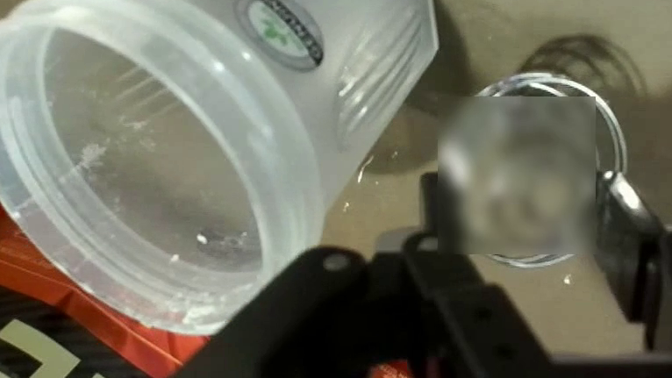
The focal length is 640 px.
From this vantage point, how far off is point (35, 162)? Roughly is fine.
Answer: ~18 centimeters.
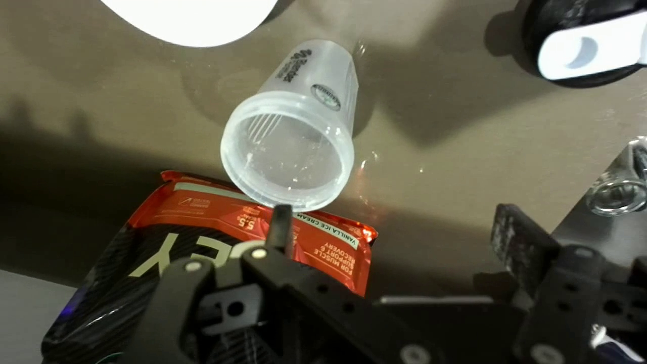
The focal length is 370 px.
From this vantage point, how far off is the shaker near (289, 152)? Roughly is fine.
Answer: ~30 centimeters.
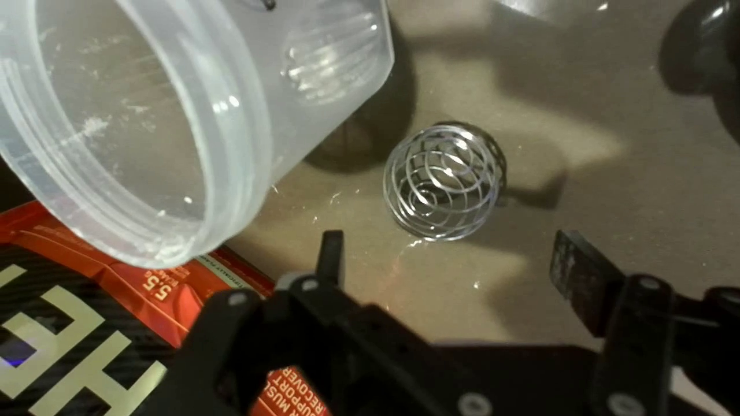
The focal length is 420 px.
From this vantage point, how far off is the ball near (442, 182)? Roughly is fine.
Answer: ~22 centimeters.
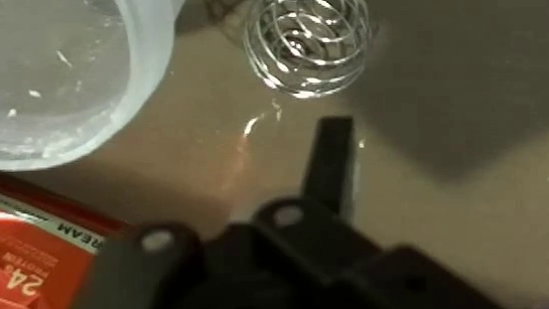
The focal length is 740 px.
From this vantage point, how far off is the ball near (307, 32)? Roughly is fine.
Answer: ~33 centimeters.
